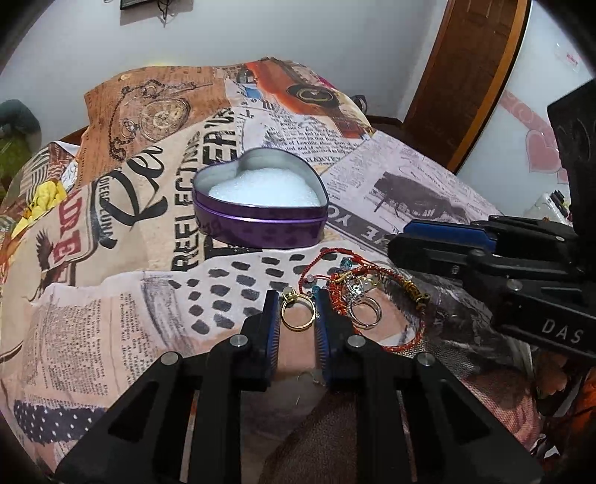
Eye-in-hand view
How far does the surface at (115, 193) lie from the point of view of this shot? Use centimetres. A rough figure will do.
18 centimetres.
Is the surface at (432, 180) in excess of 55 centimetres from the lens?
No.
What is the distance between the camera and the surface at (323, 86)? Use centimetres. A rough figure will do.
61 centimetres.
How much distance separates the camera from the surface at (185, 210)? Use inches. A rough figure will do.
7 inches.
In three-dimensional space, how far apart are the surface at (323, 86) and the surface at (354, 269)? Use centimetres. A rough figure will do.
69 centimetres.
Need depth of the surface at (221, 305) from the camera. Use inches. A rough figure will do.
5 inches.
